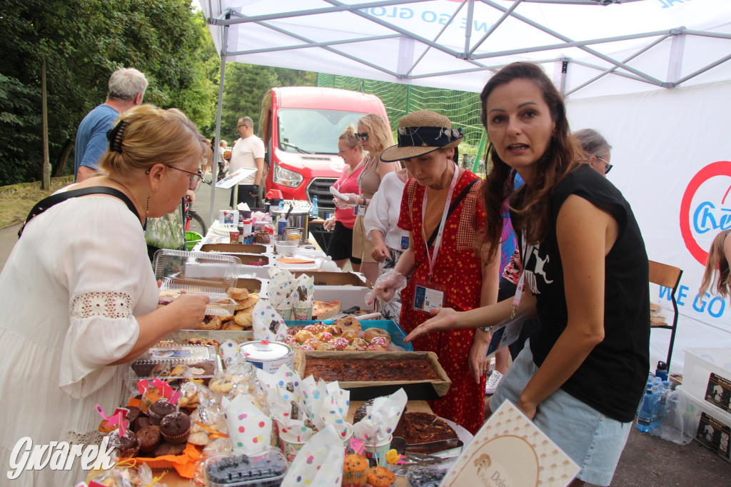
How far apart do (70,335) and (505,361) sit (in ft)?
12.5

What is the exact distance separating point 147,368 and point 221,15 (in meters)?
4.63

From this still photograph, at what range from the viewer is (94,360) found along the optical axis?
1385mm

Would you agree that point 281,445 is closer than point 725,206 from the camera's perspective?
Yes

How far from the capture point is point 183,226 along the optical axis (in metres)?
4.37

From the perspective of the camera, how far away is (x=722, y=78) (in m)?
4.51

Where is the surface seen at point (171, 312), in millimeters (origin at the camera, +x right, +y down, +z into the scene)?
(-605, 215, 1569)

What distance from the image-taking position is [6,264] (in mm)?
1530

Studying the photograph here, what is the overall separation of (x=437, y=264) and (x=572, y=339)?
1.17 meters

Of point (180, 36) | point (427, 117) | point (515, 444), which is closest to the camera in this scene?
point (515, 444)

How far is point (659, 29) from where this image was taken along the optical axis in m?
4.93

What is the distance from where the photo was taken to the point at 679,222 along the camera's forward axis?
16.1 feet

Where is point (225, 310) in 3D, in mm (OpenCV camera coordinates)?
(-693, 331, 2496)

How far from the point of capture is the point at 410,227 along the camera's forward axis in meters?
2.79

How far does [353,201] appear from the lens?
15.9ft

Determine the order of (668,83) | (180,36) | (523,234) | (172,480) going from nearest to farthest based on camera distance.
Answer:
(172,480)
(523,234)
(668,83)
(180,36)

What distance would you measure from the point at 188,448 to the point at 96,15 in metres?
13.9

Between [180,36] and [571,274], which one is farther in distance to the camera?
[180,36]

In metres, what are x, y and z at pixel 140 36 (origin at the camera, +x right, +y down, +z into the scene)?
(-6.67, -6.16, 14.94)

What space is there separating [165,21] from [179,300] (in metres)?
17.4

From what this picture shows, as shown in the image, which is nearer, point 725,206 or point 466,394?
point 466,394

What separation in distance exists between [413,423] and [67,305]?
1.11 metres

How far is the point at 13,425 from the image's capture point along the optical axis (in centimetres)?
149
